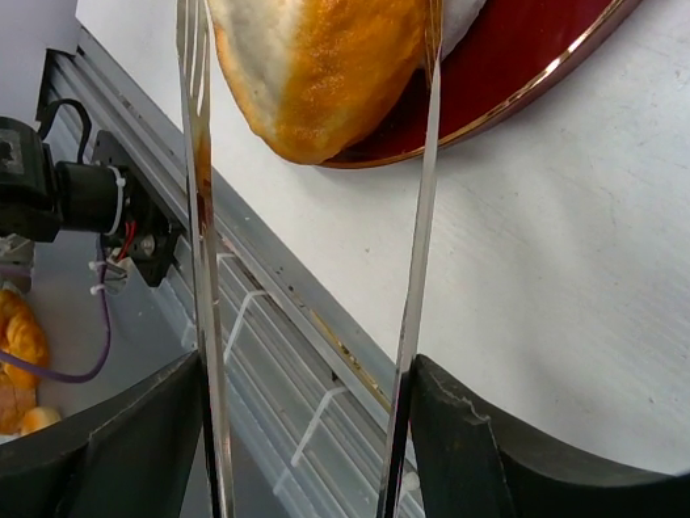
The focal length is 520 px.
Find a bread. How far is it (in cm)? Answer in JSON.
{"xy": [318, 59], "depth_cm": 19.2}
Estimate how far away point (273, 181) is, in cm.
34.0
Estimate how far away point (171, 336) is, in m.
0.451
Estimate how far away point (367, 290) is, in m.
0.283
